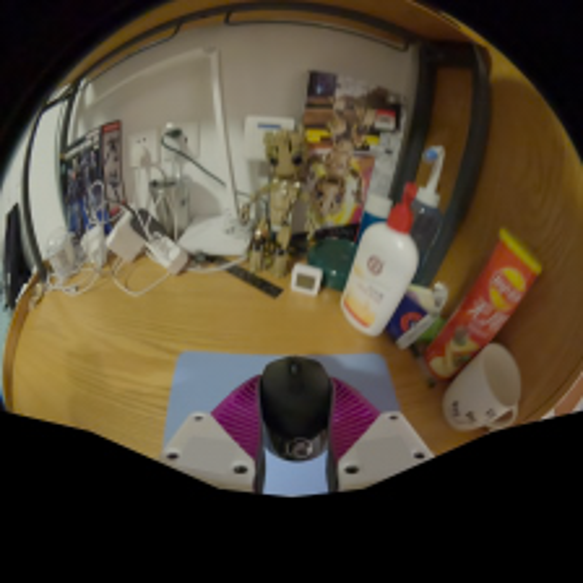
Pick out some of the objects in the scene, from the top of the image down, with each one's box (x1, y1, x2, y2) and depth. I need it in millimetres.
- golden robot figurine: [239, 130, 305, 278]; 370 mm
- white lotion bottle: [341, 185, 419, 336]; 230 mm
- white power adapter: [107, 211, 146, 263]; 335 mm
- white power adapter: [146, 237, 190, 276]; 347 mm
- dark green round container: [307, 239, 357, 292]; 387 mm
- small white digital clock: [292, 263, 323, 297]; 347 mm
- blue mouse pad: [164, 351, 398, 497]; 231 mm

